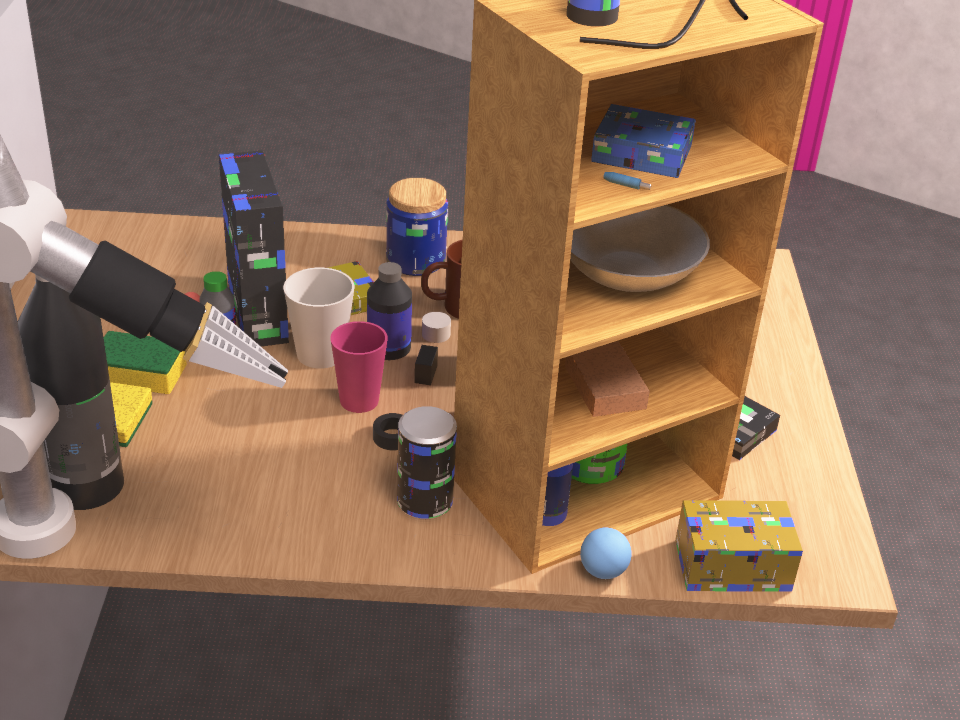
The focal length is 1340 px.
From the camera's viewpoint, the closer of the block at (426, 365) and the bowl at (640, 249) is the bowl.
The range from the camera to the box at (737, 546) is one hundred forty-six centimetres.
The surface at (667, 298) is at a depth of one hundred forty-one centimetres.
